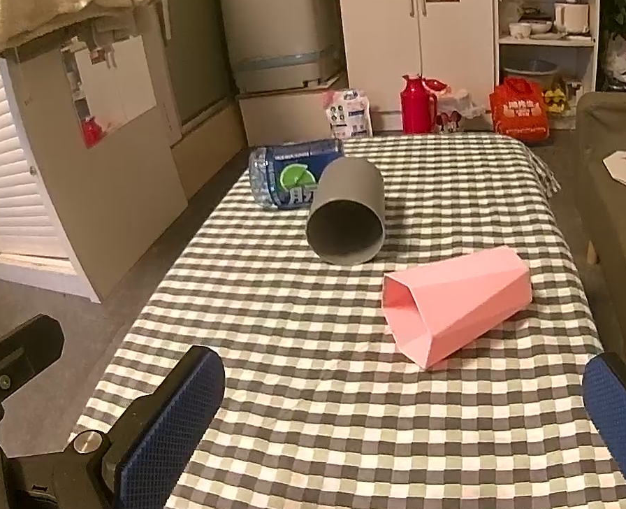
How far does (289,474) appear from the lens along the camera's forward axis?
0.245m

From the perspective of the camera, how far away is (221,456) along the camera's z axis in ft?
0.867

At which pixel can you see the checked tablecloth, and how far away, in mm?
(350, 457), 246 mm

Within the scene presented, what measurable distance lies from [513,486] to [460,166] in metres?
0.410

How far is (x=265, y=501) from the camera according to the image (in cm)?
23.1

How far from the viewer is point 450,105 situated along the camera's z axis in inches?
64.20

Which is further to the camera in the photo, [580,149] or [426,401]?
[580,149]

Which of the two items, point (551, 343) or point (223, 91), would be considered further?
point (223, 91)

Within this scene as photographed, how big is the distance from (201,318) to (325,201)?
0.508 ft

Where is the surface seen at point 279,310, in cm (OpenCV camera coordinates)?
(-3.0, 4.9, 37.2)

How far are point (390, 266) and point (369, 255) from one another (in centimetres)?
2.4

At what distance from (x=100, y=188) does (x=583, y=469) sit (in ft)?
4.743

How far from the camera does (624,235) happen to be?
2.081ft

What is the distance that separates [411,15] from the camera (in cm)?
167.7

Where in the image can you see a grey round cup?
(346, 212)

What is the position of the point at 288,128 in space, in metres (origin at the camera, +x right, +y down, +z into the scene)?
(-0.138, -0.620, 2.097)

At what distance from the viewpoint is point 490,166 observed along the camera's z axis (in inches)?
19.93

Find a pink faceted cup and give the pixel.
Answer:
(455,303)

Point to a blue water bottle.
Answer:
(290, 174)

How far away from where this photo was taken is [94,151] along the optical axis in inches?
49.72

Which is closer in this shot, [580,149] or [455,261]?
[455,261]
